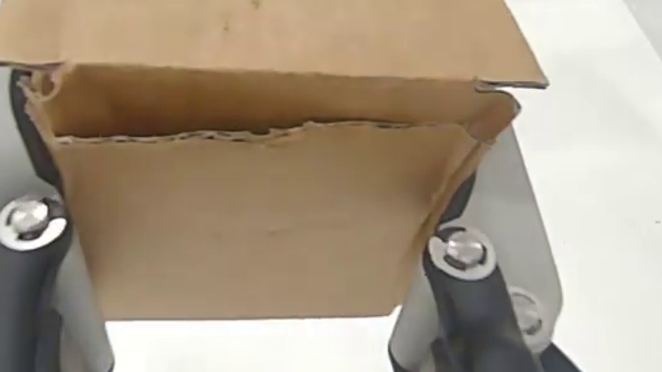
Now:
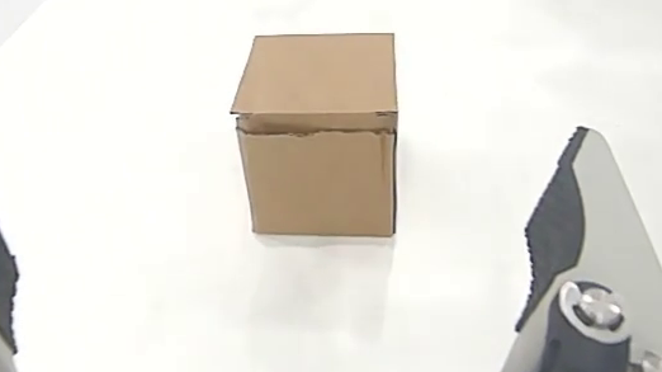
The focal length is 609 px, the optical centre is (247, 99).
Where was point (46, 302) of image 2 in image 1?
out of view
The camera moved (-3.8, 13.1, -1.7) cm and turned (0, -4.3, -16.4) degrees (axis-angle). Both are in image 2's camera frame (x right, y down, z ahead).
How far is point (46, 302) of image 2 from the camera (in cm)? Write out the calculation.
Match in image 1: out of view, so can't triangulate
Depth by eye ≈ 33.9 cm
